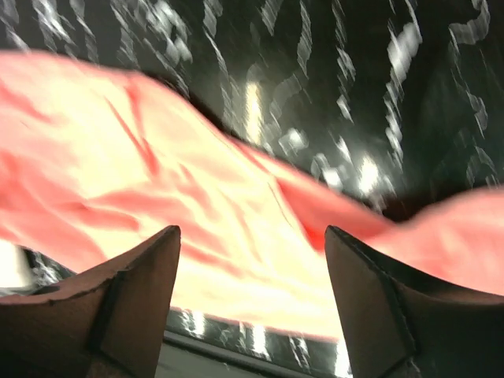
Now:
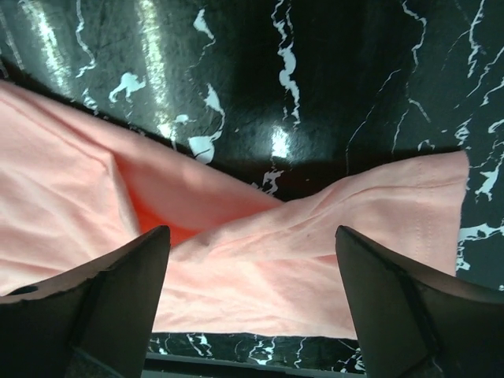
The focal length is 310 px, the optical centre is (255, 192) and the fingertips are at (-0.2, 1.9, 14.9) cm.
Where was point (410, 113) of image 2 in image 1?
[477, 155]
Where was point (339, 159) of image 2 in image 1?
[426, 188]
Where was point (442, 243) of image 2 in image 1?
out of view
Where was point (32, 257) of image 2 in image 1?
[206, 245]
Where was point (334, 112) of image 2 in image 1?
[422, 155]
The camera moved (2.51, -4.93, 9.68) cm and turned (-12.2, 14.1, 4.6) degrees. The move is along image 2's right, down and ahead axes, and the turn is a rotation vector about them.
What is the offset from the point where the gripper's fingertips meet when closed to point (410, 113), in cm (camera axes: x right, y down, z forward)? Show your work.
Match in image 1: (477, 155)
Lens distortion: small, but there's too little parallax to triangulate reliably
Depth by eye ≈ 14.9 cm
Right of the camera ≈ 7.6 cm
Down from the camera ≈ -3.9 cm
From the fingertips = (right, down, depth) - fingertips = (7.6, -3.9, 14.9) - (-0.2, 1.9, 14.9) = (7.8, -5.8, 0.0) cm
If I closed now, would that point be between the fingertips? no
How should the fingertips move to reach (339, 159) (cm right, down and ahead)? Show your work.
Match in image 1: (426, 188)
Lens distortion: small
With the camera's turn undone = (426, 188) rotated by (12.2, -14.1, -4.6) degrees = (337, 114)
Disparity in y = 114 - 159 = -45 px
Pixels from centre = 114 - 192 = -78 px
Depth = (focal length × move down - pixels from centre × move ahead) / disparity = (310 × (-4.93) - (-78) × 9.68) / (-45) = (-1528.3 - (-755.04)) / (-45) = -773.26 / (-45) = 17.2 cm
Right of the camera = (x - centre x) × depth / focal length = (339 - 255) × 17.2 / 310 = 4.7 cm
Down from the camera = (y - centre y) × depth / focal length = (159 - 192) × 17.2 / 310 = -1.8 cm
From the fingertips = (right, down, depth) - fingertips = (4.7, -1.8, 17.2) - (-0.2, 1.9, 14.9) = (4.9, -3.7, 2.3) cm
If I closed now, would that point be between the fingertips? no
